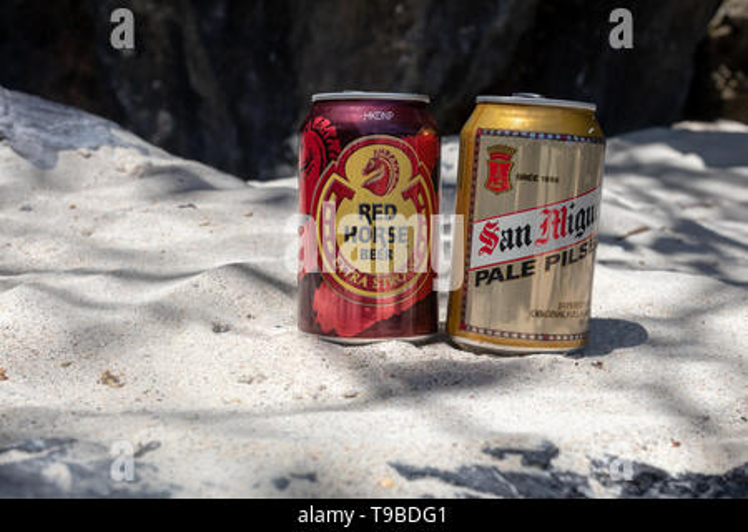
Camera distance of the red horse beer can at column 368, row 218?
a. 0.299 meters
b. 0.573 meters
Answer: b.
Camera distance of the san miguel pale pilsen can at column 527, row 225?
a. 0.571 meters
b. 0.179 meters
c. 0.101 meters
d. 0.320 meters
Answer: a.
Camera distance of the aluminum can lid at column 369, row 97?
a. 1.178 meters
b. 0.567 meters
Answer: b.
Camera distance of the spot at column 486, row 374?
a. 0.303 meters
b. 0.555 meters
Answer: b.
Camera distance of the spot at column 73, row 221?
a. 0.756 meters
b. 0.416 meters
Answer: a.
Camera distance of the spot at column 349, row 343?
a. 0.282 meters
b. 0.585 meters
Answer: b.
